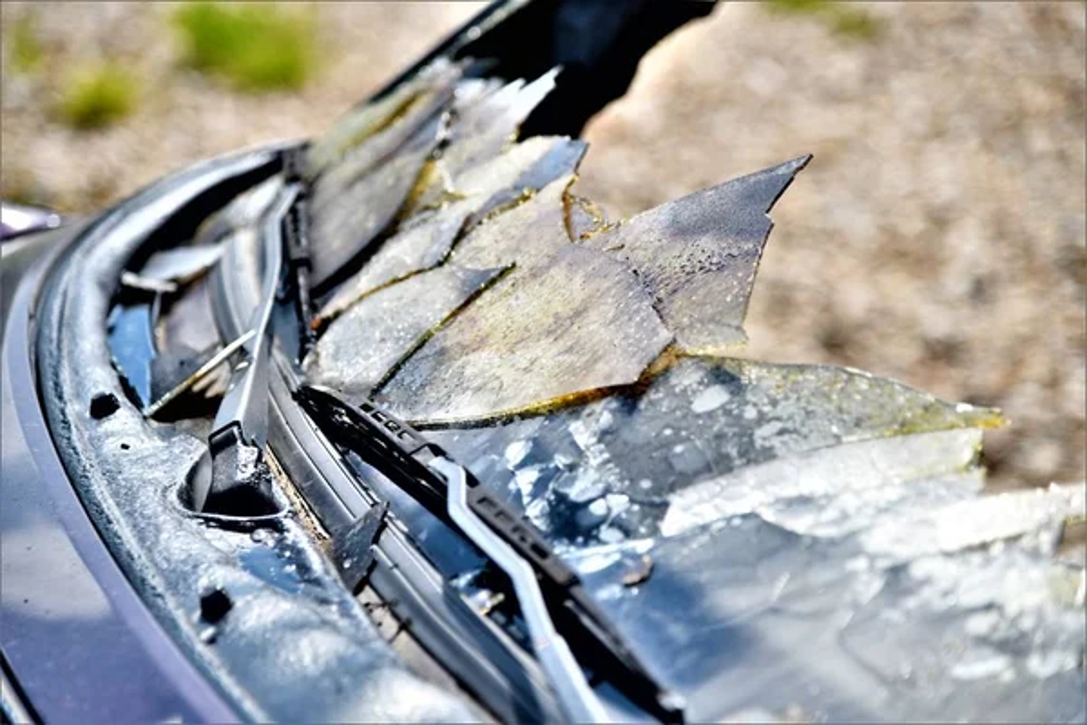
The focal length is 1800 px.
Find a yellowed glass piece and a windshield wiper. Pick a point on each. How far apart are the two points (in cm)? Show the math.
Yellowed glass piece: pixel (533, 343), depth ≈ 138.3 cm
Windshield wiper: pixel (247, 397), depth ≈ 142.8 cm
Offset across the image ≈ 23.1 cm
Depth offset = 142.8 - 138.3 = 4.5 cm
Distance = sqrt(offset across the image^2 + depth offset^2) = sqrt(23.1^2 + 4.5^2) = 23.5 cm
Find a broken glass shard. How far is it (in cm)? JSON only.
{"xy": [703, 446], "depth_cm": 125.1}
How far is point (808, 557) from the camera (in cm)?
118.6
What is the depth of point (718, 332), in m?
1.301
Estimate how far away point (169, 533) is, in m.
1.297
